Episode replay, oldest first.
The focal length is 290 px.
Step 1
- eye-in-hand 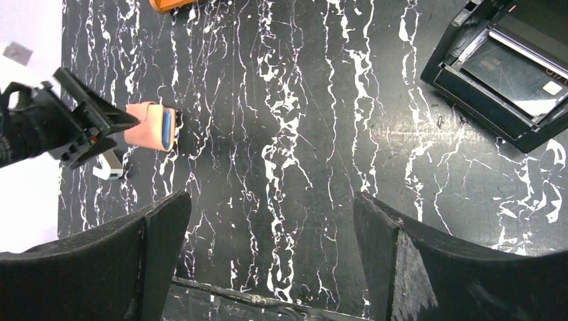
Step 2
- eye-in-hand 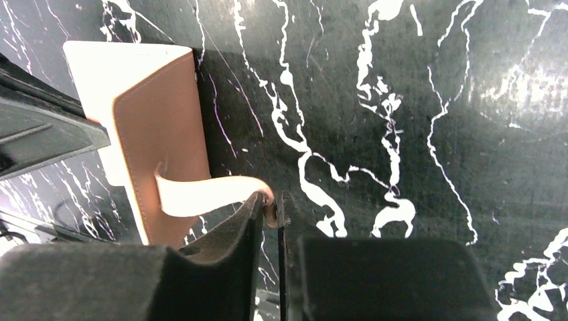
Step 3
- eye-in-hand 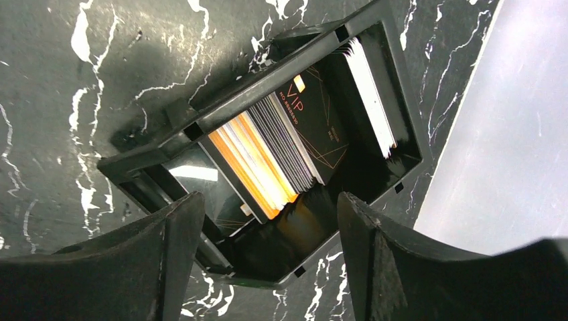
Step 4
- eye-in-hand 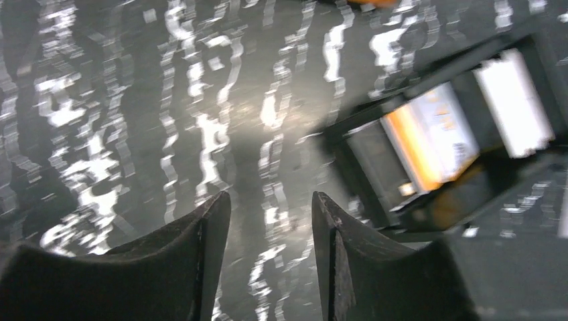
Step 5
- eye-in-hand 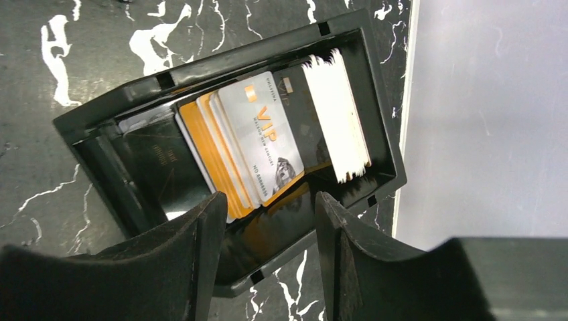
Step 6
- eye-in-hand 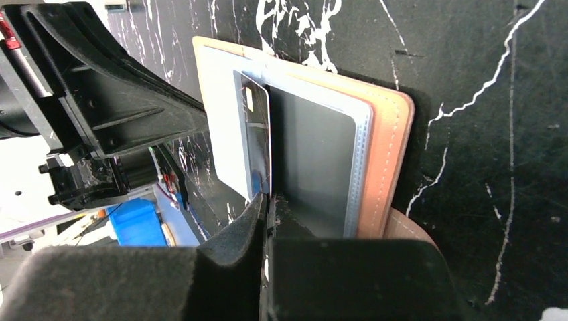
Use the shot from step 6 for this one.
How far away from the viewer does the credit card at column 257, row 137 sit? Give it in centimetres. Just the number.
15.8
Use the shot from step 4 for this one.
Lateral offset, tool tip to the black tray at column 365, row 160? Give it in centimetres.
right: 8.0
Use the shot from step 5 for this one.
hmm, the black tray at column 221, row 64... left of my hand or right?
left
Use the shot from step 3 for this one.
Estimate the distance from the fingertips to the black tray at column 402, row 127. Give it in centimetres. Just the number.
11.1
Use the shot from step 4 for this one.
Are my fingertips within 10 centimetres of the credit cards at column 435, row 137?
No.
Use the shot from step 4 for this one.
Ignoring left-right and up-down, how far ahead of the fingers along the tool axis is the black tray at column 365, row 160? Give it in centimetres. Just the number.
8.2
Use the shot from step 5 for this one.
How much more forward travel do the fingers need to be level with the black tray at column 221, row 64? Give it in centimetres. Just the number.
4.3
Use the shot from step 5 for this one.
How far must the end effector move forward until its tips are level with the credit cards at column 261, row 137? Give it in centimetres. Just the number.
6.9
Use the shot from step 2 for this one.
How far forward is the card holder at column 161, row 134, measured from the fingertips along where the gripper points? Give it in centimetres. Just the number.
2.7
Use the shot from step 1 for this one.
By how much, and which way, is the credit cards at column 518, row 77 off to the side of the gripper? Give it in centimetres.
right: 23.1
